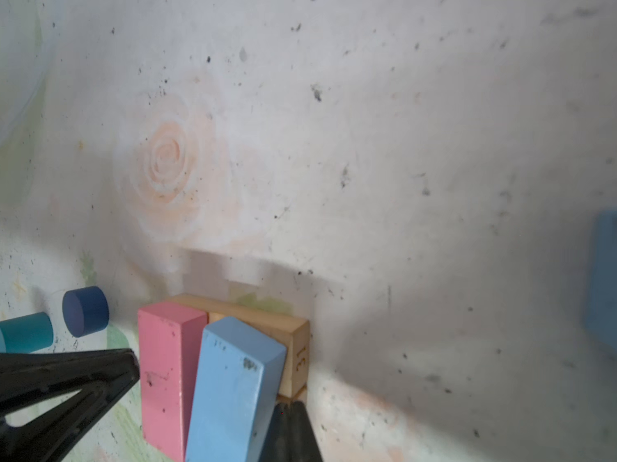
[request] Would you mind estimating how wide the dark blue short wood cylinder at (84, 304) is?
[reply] 1.2 inches
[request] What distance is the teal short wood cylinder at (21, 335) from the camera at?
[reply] 8.7 inches
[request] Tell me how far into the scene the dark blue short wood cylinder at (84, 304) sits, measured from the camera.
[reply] 7.0 inches
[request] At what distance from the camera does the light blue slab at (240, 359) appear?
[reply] 3.7 inches
